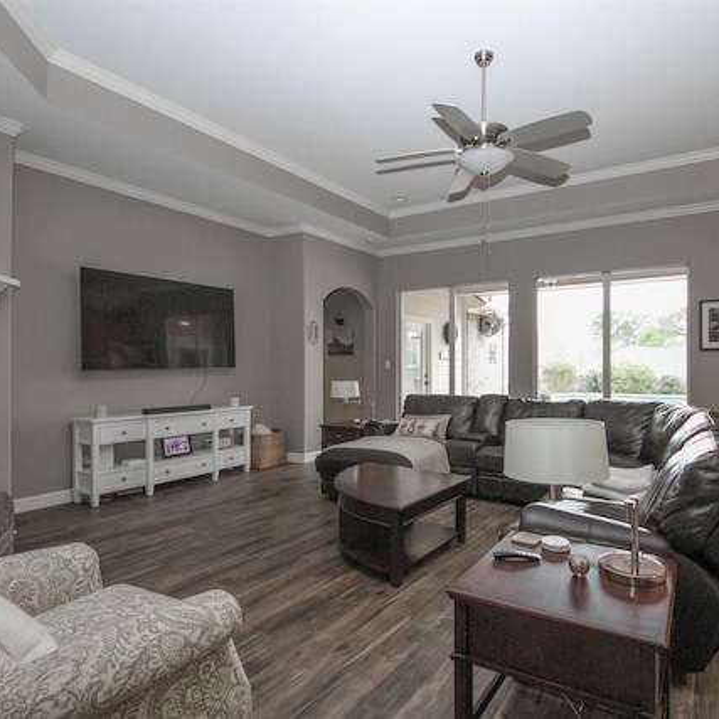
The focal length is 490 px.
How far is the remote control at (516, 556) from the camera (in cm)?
175.4
